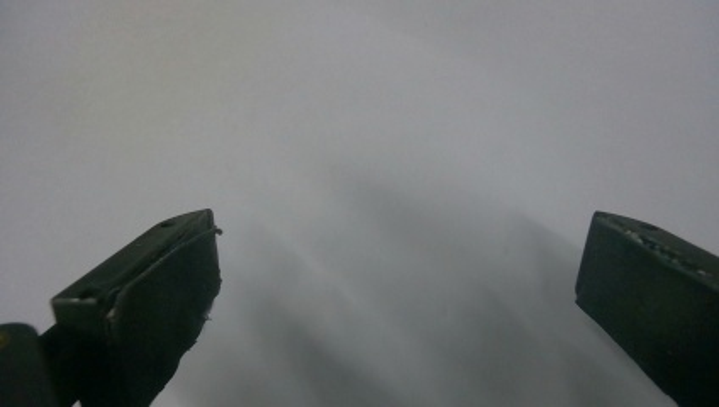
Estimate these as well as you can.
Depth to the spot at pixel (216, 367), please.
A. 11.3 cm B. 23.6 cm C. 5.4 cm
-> A
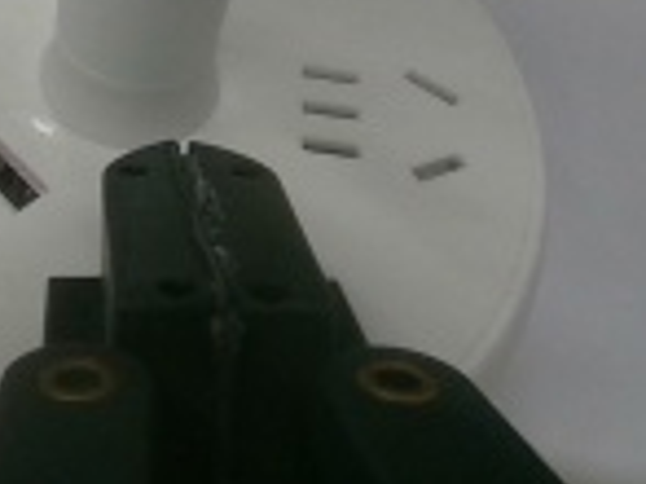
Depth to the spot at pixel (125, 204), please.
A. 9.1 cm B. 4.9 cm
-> A
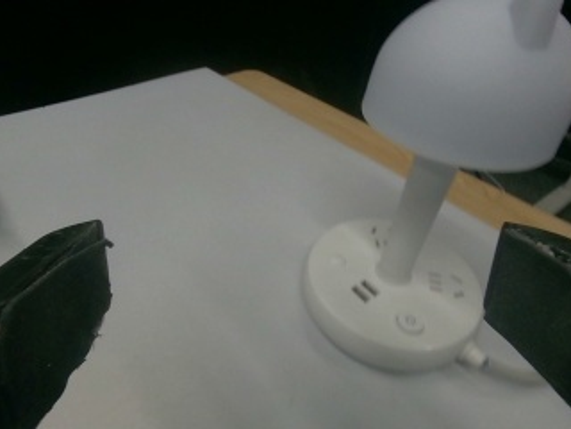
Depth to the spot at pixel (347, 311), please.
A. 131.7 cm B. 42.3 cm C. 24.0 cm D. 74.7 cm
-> C
